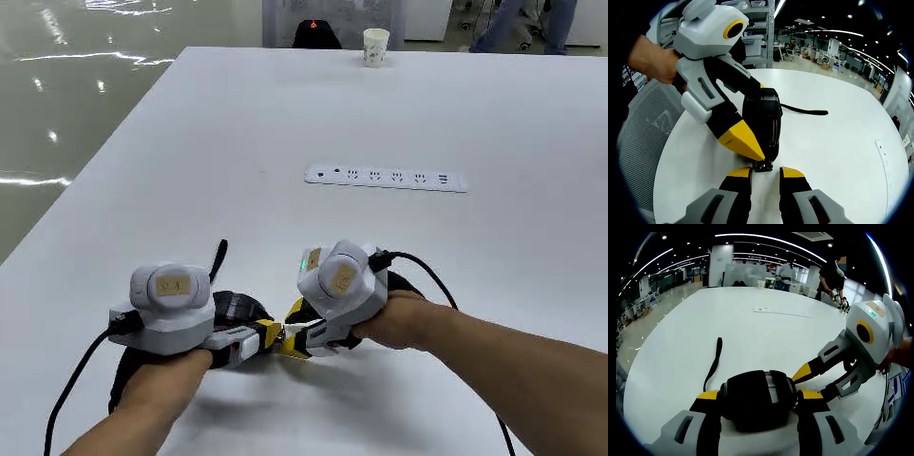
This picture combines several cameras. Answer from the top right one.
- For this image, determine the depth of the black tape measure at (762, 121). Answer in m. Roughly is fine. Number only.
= 0.10
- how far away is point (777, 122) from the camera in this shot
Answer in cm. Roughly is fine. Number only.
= 11
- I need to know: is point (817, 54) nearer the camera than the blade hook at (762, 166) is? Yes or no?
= No.
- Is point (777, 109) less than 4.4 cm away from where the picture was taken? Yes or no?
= No.
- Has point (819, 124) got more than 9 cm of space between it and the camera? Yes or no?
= Yes.
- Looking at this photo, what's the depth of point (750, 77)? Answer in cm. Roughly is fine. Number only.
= 15
